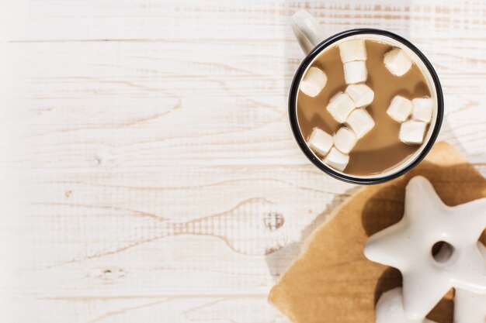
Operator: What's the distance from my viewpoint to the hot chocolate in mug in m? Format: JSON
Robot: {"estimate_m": 0.419}
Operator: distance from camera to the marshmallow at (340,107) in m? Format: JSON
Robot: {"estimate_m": 0.415}
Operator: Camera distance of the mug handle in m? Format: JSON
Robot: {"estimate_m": 0.419}
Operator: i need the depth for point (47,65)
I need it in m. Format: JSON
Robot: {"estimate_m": 0.470}
